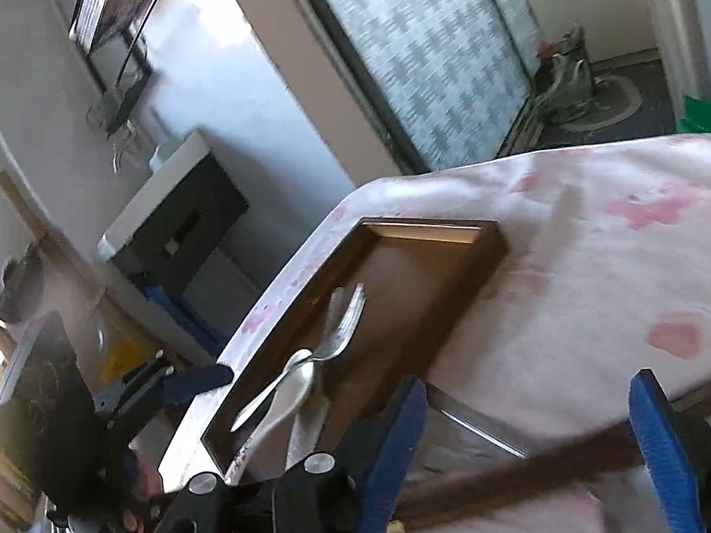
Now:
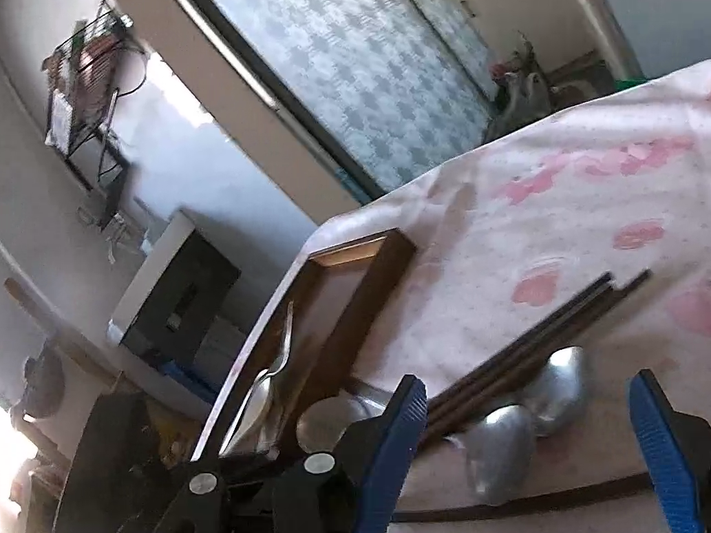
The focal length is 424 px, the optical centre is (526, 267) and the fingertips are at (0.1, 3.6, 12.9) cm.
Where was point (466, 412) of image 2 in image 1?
[605, 462]
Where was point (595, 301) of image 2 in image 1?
out of view
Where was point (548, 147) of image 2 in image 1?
[670, 173]
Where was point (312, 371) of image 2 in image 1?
[378, 367]
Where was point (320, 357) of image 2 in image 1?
[386, 350]
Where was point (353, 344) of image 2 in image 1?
[429, 344]
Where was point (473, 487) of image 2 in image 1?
out of view
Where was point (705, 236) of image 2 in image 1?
out of view
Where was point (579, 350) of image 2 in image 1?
out of view
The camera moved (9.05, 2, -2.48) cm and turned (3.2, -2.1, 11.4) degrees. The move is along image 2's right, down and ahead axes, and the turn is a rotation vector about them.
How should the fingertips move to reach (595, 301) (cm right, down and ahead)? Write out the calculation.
Match in image 1: out of view, so can't triangulate
Estimated depth: about 19.0 cm
Right of the camera = (x - centre x) * depth / focal length = (595 - 526) * 19.0 / 424 = 3.1 cm
Down from the camera = (y - centre y) * depth / focal length = (301 - 267) * 19.0 / 424 = 1.5 cm
Offset = (right, down, depth) - fingertips = (3.1, 1.5, 19.0) - (0.1, 3.6, 12.9) = (3.0, -2.1, 6.1) cm
Between the fingers? no
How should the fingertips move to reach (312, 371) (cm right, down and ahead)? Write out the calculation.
Match in image 1: (378, 367)
Lens distortion: too large to triangulate
Estimated depth: about 26.5 cm
Right of the camera: about -15.1 cm
Down from the camera: about 7.3 cm
Offset = (right, down, depth) - fingertips = (-15.1, 7.3, 26.5) - (0.1, 3.6, 12.9) = (-15.2, 3.7, 13.6) cm
Between the fingers? no
